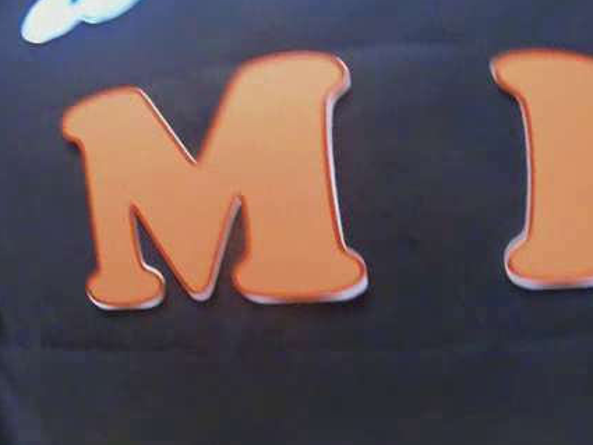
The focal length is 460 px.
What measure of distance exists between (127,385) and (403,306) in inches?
15.97

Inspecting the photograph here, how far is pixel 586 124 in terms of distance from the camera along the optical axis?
1.410ft

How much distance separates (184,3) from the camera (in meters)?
0.52

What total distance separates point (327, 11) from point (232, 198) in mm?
279

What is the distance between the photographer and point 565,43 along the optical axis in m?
0.43

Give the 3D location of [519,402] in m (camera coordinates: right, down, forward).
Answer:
(0.285, 0.246, 0.472)

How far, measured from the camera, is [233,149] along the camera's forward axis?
1.666 feet

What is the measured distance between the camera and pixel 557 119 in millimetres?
436

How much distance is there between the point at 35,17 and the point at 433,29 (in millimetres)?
617

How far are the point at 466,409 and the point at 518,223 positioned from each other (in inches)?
10.56

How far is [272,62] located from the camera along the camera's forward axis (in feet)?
1.62

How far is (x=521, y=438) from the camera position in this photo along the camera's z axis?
18.81 inches

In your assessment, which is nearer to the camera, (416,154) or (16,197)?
(416,154)

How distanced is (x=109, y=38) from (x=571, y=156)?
60.5 centimetres

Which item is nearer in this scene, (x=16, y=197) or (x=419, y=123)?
(x=419, y=123)

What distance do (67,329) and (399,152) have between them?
0.52 metres

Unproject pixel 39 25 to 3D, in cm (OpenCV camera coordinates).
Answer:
(-41.2, -39.0, 58.3)

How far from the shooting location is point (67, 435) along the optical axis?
23.58 inches

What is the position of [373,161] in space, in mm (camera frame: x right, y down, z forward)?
(82, -78, 482)

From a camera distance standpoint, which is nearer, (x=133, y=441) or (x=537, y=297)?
(x=537, y=297)

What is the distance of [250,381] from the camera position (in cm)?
53.1
